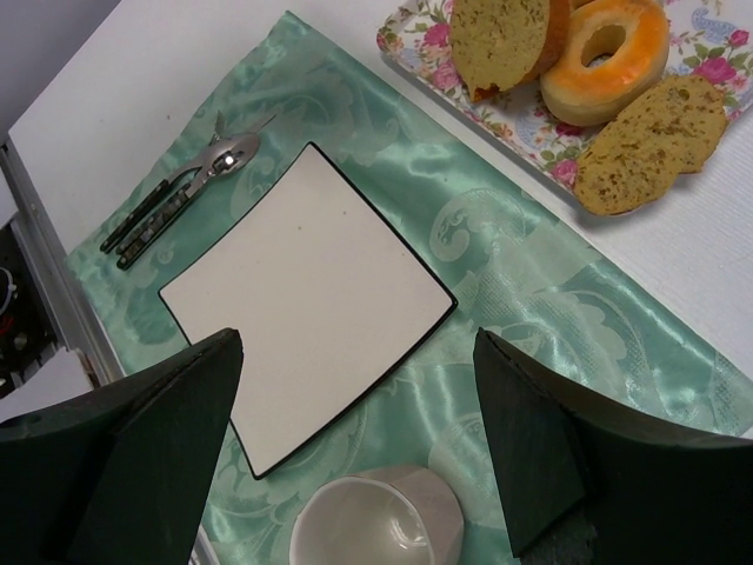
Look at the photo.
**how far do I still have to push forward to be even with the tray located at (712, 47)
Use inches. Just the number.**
10.9

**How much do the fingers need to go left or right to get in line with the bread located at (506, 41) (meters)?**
right by 0.102

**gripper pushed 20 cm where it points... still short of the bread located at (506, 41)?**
yes

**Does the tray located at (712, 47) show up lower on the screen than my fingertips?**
no

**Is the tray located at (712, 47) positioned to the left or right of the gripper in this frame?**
right

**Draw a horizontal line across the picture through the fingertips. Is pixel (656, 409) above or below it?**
below

